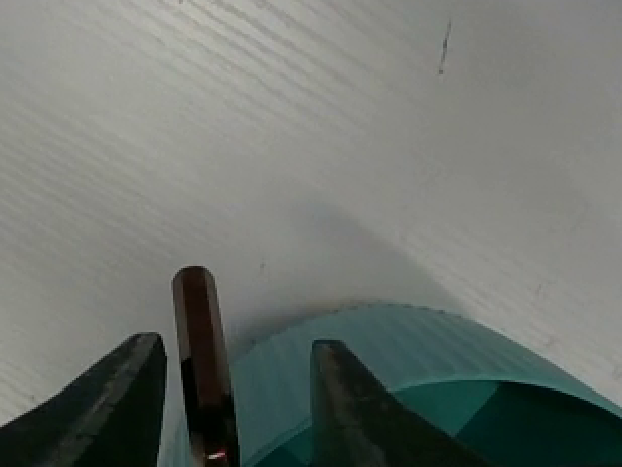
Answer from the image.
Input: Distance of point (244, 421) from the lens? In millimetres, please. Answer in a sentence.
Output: The estimated depth of point (244, 421) from the camera is 190 millimetres.
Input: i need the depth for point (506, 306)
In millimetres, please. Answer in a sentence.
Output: Point (506, 306) has a depth from the camera of 275 millimetres.
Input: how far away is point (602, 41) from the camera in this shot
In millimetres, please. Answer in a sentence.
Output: The camera is separated from point (602, 41) by 267 millimetres.
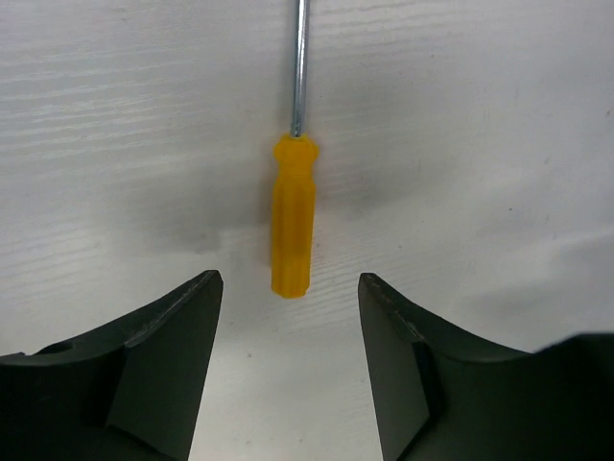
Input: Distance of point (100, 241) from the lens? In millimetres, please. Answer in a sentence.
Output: The estimated depth of point (100, 241) from the camera is 149 millimetres.
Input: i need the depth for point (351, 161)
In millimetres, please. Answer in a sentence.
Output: Point (351, 161) has a depth from the camera of 159 millimetres.
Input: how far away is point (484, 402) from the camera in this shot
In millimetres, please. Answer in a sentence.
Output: The camera is separated from point (484, 402) by 52 millimetres.
